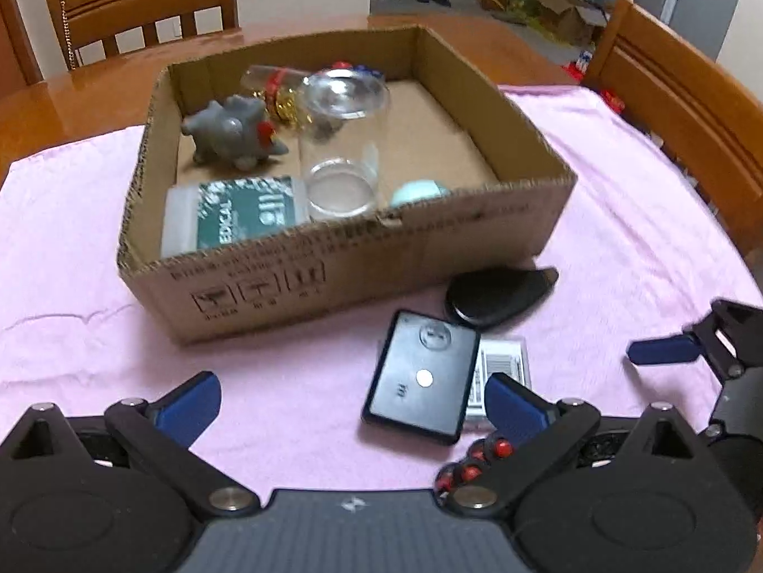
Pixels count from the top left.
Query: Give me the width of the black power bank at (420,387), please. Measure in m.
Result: My estimate is 0.049 meters.
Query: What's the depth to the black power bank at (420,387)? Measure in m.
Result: Depth: 0.200 meters.
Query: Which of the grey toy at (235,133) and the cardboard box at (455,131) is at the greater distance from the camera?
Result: The farther one is the cardboard box.
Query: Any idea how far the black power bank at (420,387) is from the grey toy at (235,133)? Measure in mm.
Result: It comes to 197 millimeters.
